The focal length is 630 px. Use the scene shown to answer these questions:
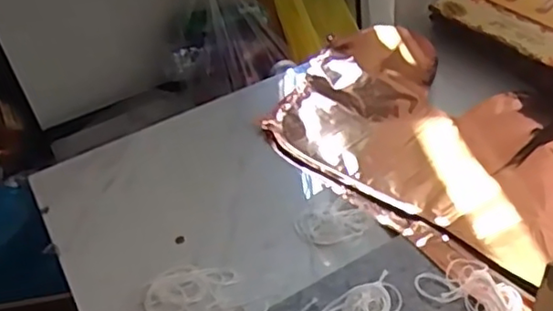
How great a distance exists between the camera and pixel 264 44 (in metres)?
1.176

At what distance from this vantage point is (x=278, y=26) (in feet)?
4.099

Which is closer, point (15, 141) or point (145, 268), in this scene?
point (145, 268)

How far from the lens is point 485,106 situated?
583 millimetres

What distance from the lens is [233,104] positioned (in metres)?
0.635

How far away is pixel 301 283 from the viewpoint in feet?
1.504

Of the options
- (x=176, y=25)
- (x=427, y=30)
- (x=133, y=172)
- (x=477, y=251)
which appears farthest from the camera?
(x=176, y=25)

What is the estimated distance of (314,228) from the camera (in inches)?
19.62

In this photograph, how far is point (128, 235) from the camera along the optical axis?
0.530m

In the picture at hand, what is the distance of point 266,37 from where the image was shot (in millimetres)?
1176

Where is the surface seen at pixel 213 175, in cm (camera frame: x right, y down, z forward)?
(-5.3, 1.8, 56.5)

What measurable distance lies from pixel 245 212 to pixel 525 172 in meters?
0.233

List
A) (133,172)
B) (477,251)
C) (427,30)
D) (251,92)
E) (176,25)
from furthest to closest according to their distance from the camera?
(176,25) > (427,30) > (251,92) > (133,172) > (477,251)

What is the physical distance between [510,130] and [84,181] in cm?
38.7

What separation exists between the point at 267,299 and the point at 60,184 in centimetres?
24.2

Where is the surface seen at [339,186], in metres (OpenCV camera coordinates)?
(0.054, 0.026, 0.532)

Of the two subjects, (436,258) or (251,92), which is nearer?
(436,258)

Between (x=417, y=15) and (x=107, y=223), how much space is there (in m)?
0.418

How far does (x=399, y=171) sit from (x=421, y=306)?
136 millimetres

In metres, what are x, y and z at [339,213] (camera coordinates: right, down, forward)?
(0.052, 0.047, 0.505)

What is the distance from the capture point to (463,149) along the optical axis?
1.776ft

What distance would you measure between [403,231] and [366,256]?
3.6cm

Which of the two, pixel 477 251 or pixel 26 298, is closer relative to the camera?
pixel 477 251
